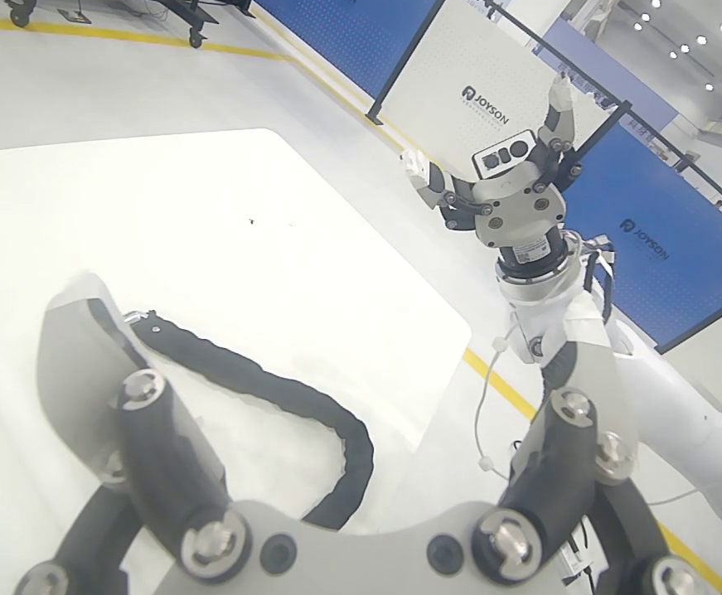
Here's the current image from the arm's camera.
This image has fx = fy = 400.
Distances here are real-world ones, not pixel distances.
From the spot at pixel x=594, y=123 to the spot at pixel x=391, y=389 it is 2.64 meters.
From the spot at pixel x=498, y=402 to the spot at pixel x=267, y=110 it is 2.02 meters.
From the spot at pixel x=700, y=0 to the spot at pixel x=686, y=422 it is 6.67 meters.
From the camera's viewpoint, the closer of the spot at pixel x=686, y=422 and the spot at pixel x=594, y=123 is the spot at pixel x=686, y=422.
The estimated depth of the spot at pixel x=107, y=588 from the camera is 0.07 meters.
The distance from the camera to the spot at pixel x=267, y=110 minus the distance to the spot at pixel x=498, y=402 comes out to 0.62 meters.
